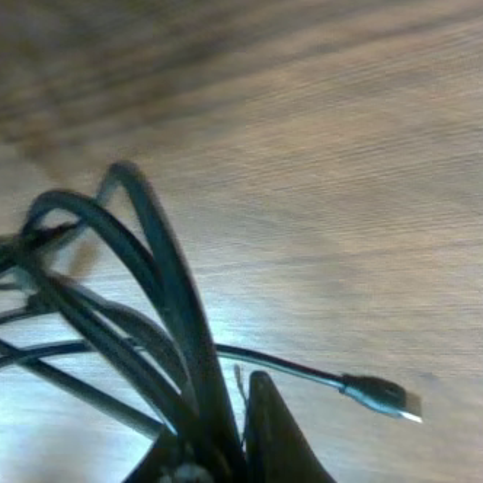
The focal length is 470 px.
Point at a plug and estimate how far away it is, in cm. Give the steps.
Position in the image: (373, 390)
Endpoints: (344, 383), (420, 408)
Span in pixels = sqrt((420 - 344)**2 + (408 - 383)**2) = 80 px
Real span ~ 3.1 cm
Depth = focal length * real span / span in pixels = 470 * 3.1 / 80 = 18.2 cm
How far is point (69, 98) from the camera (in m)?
0.205
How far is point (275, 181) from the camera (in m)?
0.181
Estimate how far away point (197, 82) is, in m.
0.179
